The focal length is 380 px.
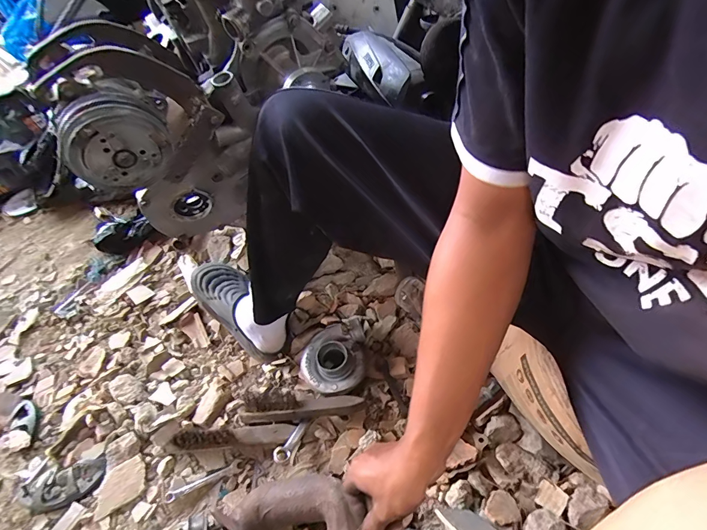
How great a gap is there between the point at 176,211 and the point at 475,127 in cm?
62.0

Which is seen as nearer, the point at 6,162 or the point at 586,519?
the point at 586,519

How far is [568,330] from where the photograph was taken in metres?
0.38

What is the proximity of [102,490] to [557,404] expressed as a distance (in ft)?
2.38

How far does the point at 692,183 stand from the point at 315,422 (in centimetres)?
64.2

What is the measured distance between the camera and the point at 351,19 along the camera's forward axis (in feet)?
3.95

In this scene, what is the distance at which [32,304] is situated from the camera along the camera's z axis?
0.92m

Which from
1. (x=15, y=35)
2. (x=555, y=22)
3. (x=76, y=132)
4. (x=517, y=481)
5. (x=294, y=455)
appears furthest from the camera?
(x=15, y=35)

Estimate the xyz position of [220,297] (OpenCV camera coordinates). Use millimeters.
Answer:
(-276, 67, 782)

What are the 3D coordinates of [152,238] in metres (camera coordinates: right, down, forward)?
(-0.559, -0.074, 1.050)

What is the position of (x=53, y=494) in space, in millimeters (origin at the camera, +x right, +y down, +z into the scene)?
(-504, 386, 634)

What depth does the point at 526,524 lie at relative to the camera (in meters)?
0.54

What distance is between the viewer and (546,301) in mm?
405

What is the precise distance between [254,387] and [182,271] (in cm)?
38.3

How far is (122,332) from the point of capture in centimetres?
85.9

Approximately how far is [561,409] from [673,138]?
1.259 feet

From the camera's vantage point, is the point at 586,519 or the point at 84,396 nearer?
the point at 586,519

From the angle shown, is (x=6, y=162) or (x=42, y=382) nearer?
(x=42, y=382)

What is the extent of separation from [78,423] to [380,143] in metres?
0.74

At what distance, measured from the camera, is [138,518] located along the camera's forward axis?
1.990ft

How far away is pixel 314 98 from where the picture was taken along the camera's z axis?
43.6cm

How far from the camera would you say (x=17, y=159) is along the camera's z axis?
1126 mm

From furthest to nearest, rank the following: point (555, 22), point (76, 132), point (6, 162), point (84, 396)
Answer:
point (6, 162) > point (84, 396) > point (76, 132) > point (555, 22)
